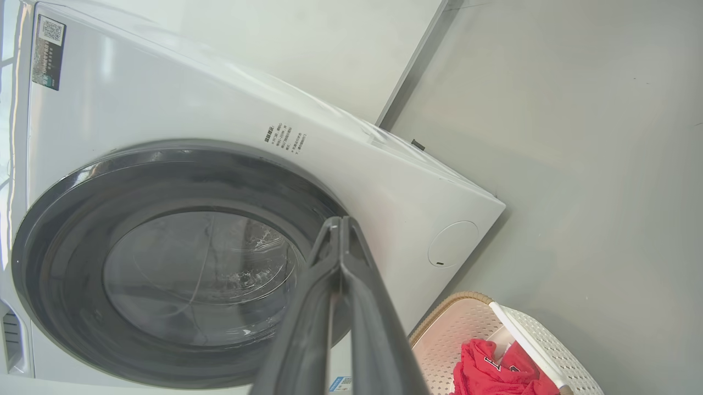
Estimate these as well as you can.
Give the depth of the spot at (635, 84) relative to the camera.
40.4 centimetres
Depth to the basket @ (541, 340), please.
33.1 centimetres
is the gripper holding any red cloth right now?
No, the gripper isn't holding any red cloth.
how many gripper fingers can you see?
two fingers
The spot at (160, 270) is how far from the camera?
44.3 centimetres
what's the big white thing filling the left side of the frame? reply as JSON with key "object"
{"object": "front-load washing machine"}
